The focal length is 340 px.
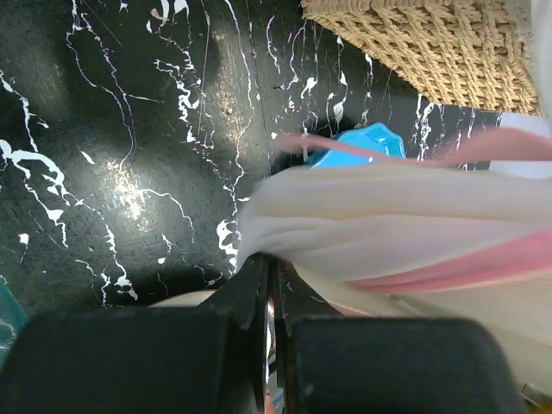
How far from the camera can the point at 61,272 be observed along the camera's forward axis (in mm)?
215

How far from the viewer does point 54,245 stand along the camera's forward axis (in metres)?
0.21

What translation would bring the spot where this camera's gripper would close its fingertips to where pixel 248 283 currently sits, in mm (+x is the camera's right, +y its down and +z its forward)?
(-6, 2, -50)

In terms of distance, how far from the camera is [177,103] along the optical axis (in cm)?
22.3

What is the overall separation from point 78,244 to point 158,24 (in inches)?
5.74

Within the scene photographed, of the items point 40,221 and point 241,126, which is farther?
point 241,126

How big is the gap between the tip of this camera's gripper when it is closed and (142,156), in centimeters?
12.6

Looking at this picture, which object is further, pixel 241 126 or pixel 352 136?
pixel 352 136

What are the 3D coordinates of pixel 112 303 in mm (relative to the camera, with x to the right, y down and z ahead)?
(-122, 69, 247)

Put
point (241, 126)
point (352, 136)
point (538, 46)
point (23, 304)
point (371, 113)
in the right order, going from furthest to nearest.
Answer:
point (371, 113) → point (352, 136) → point (241, 126) → point (23, 304) → point (538, 46)

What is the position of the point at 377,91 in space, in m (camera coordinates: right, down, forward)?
(0.105, -0.124, 0.351)

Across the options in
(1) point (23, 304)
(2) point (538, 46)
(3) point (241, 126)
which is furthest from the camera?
(3) point (241, 126)

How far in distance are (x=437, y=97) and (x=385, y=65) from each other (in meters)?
0.09

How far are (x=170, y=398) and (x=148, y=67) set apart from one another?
0.702 ft

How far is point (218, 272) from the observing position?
303 mm

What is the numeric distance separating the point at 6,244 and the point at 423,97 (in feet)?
1.41

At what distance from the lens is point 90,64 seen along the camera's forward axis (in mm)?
184

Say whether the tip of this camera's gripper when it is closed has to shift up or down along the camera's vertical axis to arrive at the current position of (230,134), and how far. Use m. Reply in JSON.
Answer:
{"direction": "up", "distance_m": 0.077}

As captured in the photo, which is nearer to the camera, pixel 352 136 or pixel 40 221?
pixel 40 221

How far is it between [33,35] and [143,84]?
5.7 centimetres

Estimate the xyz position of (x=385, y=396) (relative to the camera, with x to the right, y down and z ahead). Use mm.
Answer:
(10, 17, 31)

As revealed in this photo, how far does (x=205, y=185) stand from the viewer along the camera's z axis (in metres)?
0.26

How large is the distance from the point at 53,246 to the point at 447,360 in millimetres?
233

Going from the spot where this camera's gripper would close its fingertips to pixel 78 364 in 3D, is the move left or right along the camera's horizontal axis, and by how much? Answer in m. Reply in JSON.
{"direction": "left", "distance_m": 0.017}

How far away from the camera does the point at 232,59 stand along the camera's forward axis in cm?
23.6

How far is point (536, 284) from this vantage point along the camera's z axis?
0.362ft

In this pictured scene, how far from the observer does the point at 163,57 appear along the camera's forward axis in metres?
0.21
